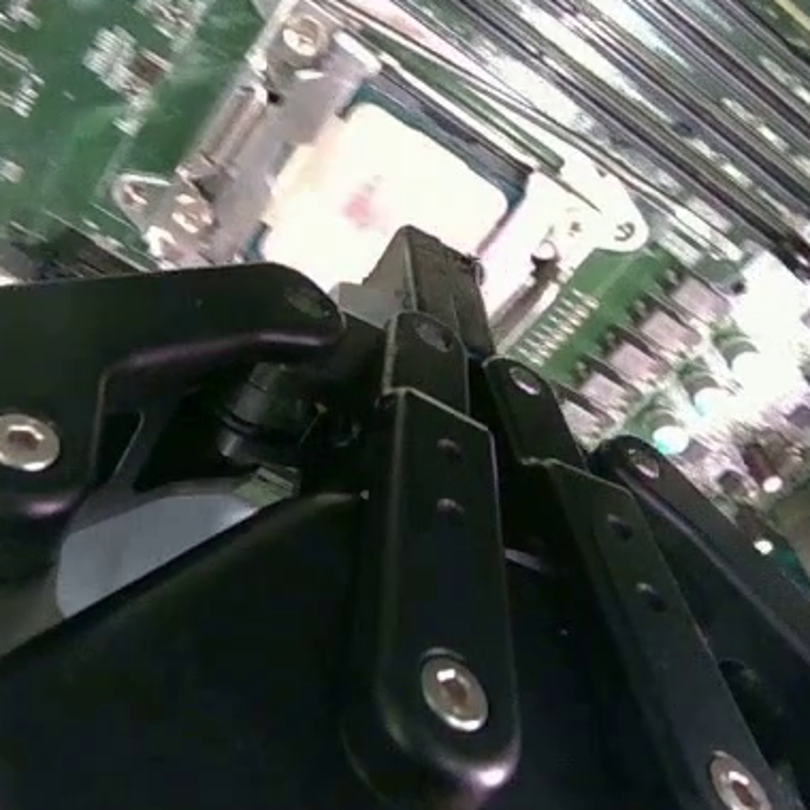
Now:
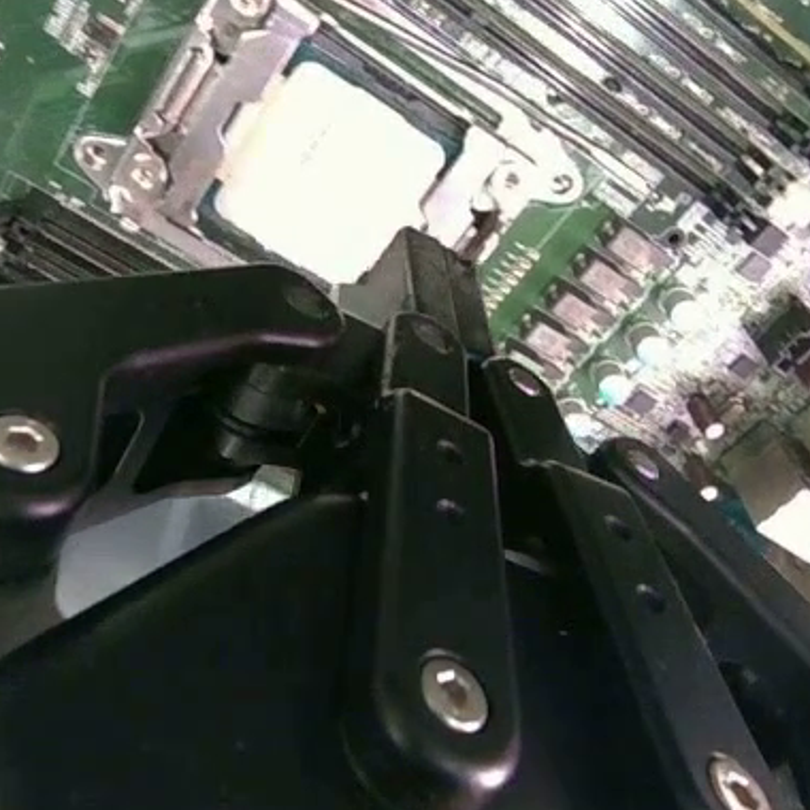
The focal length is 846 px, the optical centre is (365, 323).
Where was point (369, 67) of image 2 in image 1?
[430, 109]
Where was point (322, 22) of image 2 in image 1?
[382, 62]
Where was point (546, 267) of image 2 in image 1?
[605, 315]
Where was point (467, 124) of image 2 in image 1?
[530, 170]
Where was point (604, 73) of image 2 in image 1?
[675, 118]
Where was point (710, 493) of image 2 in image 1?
[765, 546]
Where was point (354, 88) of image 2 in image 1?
[414, 131]
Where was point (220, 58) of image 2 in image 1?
[272, 98]
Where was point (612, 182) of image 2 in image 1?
[678, 230]
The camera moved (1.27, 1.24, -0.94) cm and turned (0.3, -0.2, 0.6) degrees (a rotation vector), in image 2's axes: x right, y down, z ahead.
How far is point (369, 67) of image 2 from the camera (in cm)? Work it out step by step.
Same point in image 1: (430, 109)
Lens distortion: small
Without the rotation = (430, 109) rotated by (-0.3, 0.2, -0.6) degrees = (431, 113)
Parallax in x = 431 - 369 = 62 px
Pixels from centre = 431 - 365 = 66 px
Depth = (focal length · move right - pixels from centre · move ahead) / parallax = (846 · 1.27 - 66 · (-0.94)) / 62 = (1074.42 - (-62.04)) / 62 = 1136.46 / 62 = 18.3 cm
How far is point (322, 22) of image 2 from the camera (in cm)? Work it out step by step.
Same point in image 1: (382, 62)
Lens distortion: small
Without the rotation = (382, 62) rotated by (-0.3, 0.2, -0.6) degrees = (382, 67)
Parallax in x = 382 - 322 = 60 px
Pixels from centre = 382 - 365 = 17 px
Depth = (focal length · move right - pixels from centre · move ahead) / parallax = (846 · 1.27 - 17 · (-0.94)) / 60 = (1074.42 - (-15.98)) / 60 = 1090.4 / 60 = 18.2 cm
